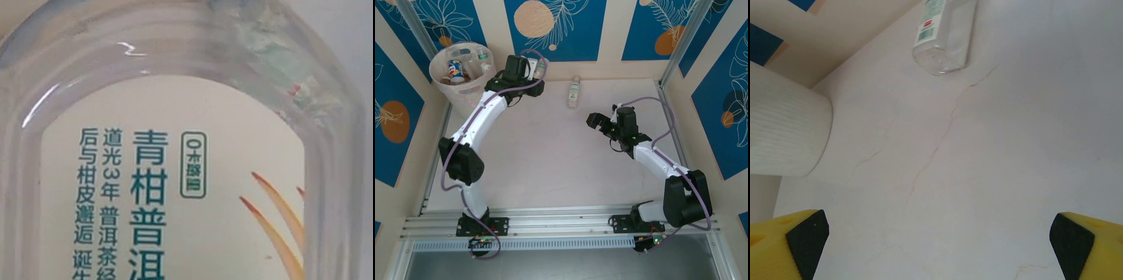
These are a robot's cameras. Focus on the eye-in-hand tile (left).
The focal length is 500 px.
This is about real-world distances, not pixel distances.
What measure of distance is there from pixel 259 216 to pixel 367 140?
1.206 feet

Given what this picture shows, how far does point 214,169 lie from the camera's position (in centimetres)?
7.9

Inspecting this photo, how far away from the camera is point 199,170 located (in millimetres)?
79

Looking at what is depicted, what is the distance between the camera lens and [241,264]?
7.7cm

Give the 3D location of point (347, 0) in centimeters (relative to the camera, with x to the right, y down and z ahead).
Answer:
(15.2, -13.2, 48.2)

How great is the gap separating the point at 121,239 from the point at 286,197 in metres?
0.028

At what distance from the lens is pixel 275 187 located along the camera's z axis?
3.22 inches

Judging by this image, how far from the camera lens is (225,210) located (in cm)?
7.9

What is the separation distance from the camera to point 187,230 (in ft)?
0.250

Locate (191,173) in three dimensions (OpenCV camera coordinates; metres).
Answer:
(0.001, 0.005, 0.078)

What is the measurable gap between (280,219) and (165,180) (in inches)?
0.78

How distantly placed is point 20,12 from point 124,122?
0.380 meters

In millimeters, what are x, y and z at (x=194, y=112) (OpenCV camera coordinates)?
(1, -4, 81)

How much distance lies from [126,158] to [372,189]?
0.361 meters

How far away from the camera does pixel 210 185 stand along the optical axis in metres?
0.079

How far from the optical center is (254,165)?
0.268 ft

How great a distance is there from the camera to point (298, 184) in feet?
0.274
